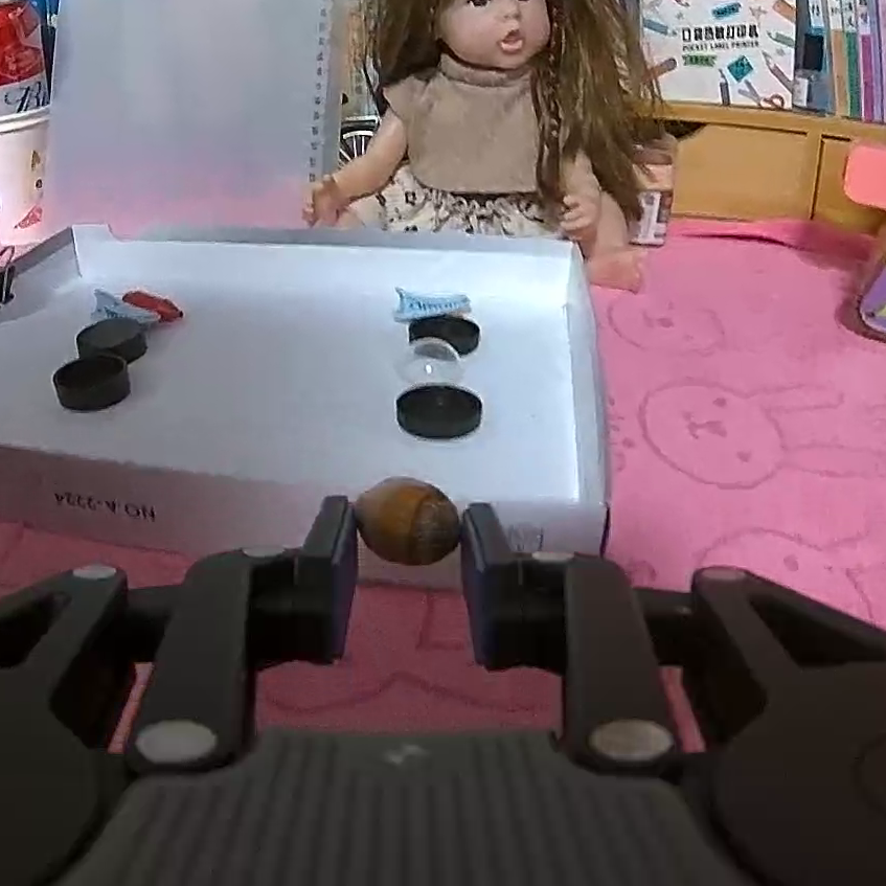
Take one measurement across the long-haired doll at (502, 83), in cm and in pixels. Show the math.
Real size: about 18.5 cm
Edge pixels: (368, 55), (652, 115)
Size in the image = sqrt((652 - 368)^2 + (115 - 55)^2) = 290 px
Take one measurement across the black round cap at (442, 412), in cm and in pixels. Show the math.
Real size: about 3.3 cm
Edge pixels: (396, 412), (481, 412)
Size in the image = 481 - 396 = 85 px
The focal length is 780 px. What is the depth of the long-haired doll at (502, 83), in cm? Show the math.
Distance from the camera = focal length * real size / size in the image = 780 * 18.5 / 290 = 49.8 cm
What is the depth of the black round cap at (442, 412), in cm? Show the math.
Distance from the camera = focal length * real size / size in the image = 780 * 3.3 / 85 = 30.3 cm
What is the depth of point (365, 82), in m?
0.495
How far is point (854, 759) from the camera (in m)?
0.048
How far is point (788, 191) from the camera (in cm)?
51.5
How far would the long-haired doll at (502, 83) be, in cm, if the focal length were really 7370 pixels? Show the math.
Distance from the camera = focal length * real size / size in the image = 7370 * 18.5 / 290 = 470.2 cm
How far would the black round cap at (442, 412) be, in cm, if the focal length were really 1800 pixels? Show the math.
Distance from the camera = focal length * real size / size in the image = 1800 * 3.3 / 85 = 69.9 cm
